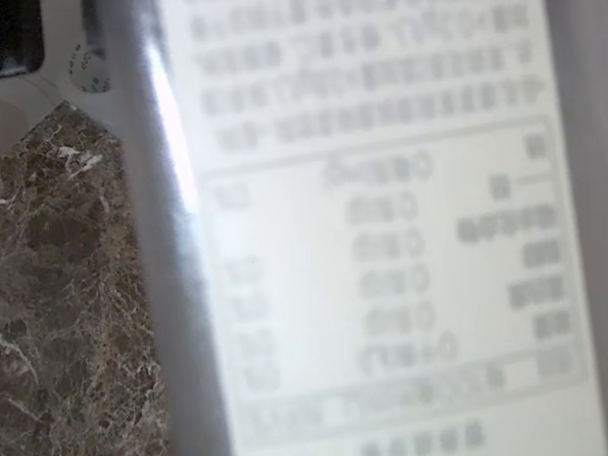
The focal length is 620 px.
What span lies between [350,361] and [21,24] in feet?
0.349

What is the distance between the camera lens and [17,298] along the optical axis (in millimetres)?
503

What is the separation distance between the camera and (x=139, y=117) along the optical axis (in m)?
0.063

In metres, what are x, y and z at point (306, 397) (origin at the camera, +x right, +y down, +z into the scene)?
(0.001, 0.014, 0.059)

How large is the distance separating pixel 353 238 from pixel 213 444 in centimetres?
2.2

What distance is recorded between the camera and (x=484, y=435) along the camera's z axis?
0.055m

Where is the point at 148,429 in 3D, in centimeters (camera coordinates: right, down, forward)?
(-8.1, 10.7, 41.0)

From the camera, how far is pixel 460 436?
0.056 metres

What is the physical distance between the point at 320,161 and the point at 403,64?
0.035 feet

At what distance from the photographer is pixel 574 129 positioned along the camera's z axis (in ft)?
0.171

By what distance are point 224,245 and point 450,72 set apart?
0.025 m

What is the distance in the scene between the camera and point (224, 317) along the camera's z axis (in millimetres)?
60

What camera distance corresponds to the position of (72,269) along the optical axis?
49.0cm

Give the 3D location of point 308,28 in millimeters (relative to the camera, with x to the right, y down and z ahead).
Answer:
(1, -16, 54)

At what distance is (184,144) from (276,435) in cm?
2.6

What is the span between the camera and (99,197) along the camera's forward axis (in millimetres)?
509

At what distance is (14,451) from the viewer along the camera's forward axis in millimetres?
450

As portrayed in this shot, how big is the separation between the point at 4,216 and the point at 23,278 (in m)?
0.061
